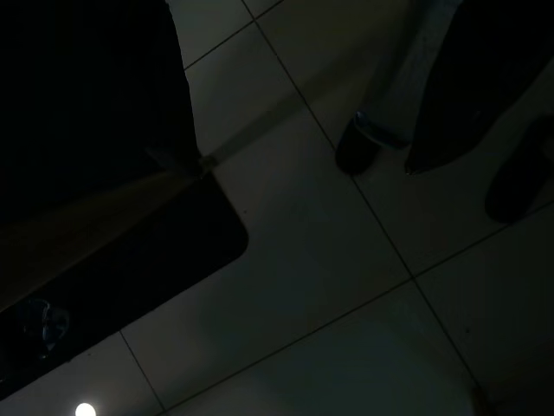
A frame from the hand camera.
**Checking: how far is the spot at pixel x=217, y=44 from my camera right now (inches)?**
~25.9 in

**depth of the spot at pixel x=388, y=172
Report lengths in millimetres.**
~630 mm

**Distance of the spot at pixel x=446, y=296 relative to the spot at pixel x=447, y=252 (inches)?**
~3.2 in

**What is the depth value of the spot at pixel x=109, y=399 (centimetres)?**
~75.1 cm

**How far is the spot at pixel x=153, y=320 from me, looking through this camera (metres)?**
~0.722 m

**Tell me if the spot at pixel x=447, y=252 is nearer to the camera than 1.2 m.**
Yes

